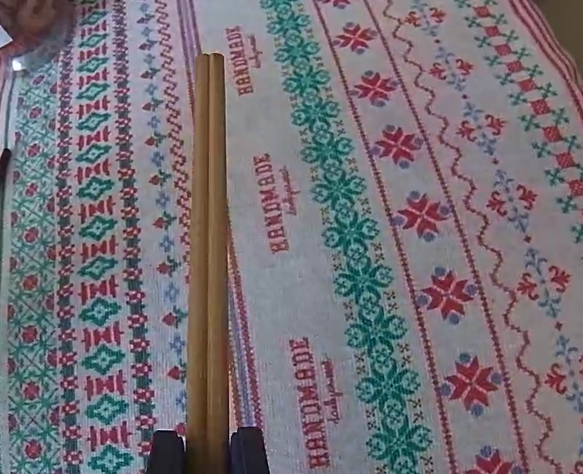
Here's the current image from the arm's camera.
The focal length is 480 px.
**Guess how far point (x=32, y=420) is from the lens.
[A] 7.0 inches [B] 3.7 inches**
[A] 7.0 inches

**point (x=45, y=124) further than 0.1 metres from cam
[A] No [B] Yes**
[B] Yes

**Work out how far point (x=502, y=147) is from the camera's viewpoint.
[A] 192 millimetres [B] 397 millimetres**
[A] 192 millimetres

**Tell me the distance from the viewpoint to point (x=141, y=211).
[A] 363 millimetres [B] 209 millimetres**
[B] 209 millimetres

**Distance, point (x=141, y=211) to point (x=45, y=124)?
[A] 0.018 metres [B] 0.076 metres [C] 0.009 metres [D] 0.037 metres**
[B] 0.076 metres

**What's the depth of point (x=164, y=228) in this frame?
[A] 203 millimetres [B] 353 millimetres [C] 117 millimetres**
[A] 203 millimetres

